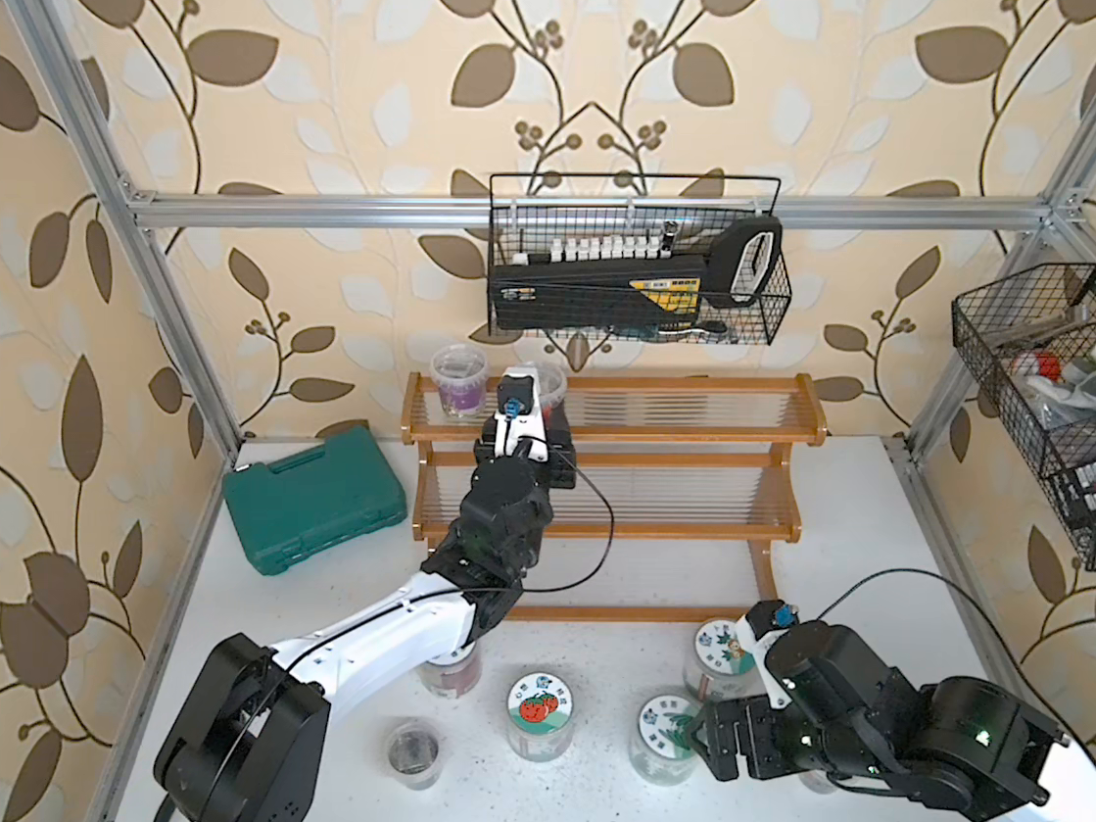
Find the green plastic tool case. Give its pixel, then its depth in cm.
(314, 503), 111.5 cm
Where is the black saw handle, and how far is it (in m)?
(734, 236), 0.840 m
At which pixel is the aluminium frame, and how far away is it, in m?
(134, 219), 0.937 m
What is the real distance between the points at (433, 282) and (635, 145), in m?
0.323
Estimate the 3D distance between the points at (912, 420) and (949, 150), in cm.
47.2
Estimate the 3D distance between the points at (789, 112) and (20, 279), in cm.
89.0
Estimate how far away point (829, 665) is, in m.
0.502
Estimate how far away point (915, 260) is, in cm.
100.4
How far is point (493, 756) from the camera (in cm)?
89.4
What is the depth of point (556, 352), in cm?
112.4
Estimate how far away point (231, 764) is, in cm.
48.0
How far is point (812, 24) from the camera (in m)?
0.786
